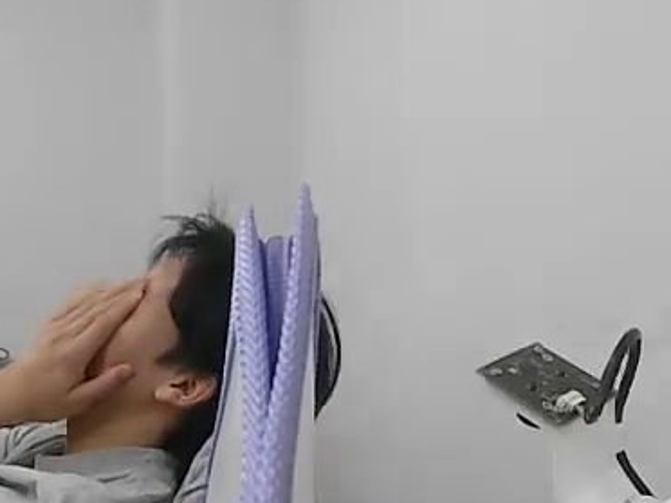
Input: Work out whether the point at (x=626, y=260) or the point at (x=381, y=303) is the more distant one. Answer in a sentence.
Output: The point at (x=381, y=303), it's more distant.
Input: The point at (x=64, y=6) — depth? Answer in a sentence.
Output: That's 2.16m.
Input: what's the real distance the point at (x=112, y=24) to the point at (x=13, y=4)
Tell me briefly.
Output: 0.25m or so.
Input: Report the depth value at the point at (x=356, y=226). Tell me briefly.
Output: 1.67m from the camera.
